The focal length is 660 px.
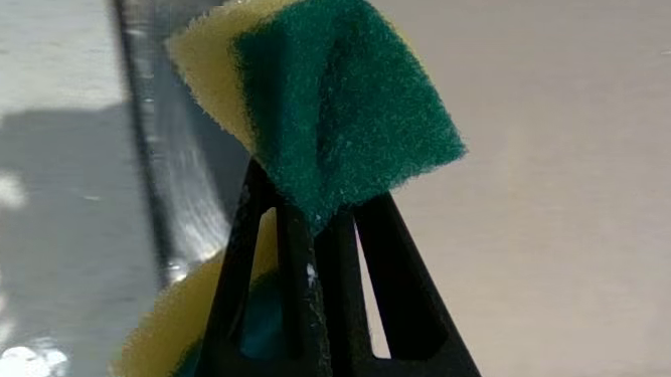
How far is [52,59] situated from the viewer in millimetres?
399

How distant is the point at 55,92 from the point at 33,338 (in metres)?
0.154

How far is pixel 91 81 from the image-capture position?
0.405 metres

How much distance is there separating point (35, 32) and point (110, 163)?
0.098 metres

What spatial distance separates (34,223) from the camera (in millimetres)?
382

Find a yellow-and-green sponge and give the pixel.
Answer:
[327,95]

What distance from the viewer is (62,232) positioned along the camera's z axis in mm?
387

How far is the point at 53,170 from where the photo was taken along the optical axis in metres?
0.390

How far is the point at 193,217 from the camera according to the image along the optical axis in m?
0.425

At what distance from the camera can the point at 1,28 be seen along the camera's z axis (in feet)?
1.280

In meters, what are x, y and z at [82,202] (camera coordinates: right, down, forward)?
(-0.160, 0.009, 0.394)

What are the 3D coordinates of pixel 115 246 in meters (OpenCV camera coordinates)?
(-0.140, 0.037, 0.397)

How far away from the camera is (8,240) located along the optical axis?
0.375 metres
